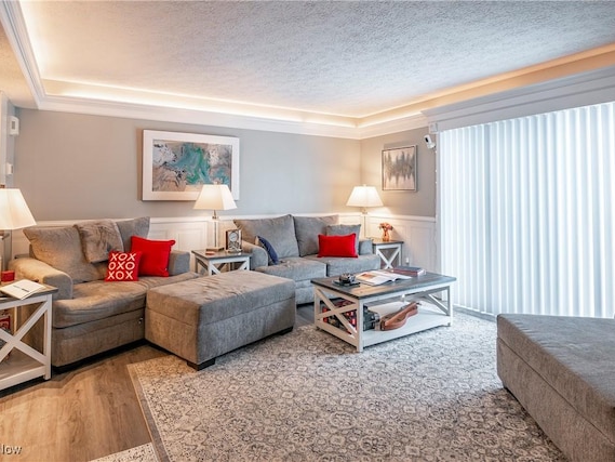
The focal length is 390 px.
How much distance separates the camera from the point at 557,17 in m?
2.65

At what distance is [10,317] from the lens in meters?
2.77

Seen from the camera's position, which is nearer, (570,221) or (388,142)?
(570,221)

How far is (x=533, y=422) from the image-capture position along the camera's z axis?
215 centimetres

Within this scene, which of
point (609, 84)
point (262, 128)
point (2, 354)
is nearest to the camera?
point (2, 354)

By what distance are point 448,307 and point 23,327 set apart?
3532mm

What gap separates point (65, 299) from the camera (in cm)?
288

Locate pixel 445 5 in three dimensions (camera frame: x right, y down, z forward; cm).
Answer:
(88, -143, 245)

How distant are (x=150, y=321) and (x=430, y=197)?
3.58 metres

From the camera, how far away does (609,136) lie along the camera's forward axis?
320cm

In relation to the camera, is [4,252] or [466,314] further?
[466,314]

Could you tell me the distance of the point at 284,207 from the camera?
555 cm

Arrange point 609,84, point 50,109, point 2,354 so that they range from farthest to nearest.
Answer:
point 50,109 > point 609,84 > point 2,354

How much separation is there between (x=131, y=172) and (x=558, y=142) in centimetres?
439

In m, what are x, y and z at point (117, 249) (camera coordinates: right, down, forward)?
(-1.85, 0.18, 3.75)

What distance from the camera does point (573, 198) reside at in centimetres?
345

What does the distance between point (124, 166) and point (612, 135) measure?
473cm

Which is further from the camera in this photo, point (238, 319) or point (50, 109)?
point (50, 109)

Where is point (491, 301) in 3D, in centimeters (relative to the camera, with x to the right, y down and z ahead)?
(198, 76, 415)

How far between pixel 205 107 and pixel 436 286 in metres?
3.44

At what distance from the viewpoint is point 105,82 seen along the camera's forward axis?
13.2 ft

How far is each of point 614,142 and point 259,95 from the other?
3.50 metres

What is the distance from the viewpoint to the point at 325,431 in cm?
208
